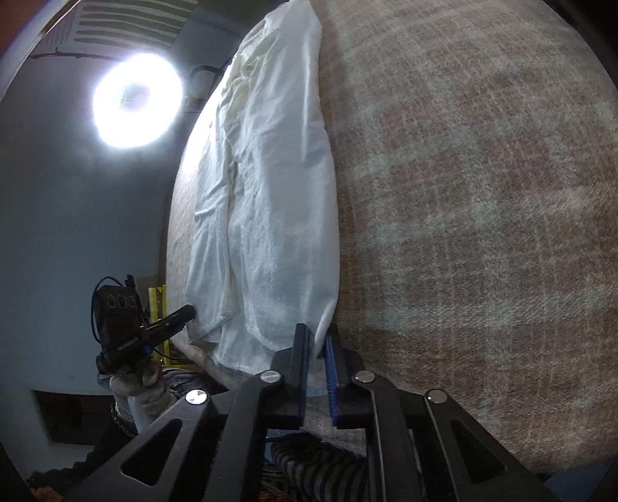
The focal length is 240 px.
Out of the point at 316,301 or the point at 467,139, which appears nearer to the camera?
the point at 467,139

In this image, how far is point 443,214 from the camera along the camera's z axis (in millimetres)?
99

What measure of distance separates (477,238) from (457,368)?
0.061m

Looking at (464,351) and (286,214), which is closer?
(464,351)

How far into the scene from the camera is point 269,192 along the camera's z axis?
0.158 m

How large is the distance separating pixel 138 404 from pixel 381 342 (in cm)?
34.8

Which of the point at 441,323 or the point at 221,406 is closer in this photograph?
the point at 221,406

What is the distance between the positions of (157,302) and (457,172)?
964mm

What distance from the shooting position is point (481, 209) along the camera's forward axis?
0.083 m

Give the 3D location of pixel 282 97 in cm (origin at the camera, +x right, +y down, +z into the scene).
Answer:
(-2.5, -15.1, 17.1)

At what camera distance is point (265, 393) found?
0.073 m

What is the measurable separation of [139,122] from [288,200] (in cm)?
58.8

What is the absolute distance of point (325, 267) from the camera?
0.135 metres

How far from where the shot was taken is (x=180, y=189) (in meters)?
0.492

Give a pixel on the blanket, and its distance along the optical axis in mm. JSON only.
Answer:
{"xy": [483, 232], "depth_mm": 83}

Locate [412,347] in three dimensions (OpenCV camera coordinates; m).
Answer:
(0.052, 0.042, 0.108)

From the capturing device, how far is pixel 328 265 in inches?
5.29

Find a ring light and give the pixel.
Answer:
[135,102]

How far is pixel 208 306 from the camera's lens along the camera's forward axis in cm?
25.7
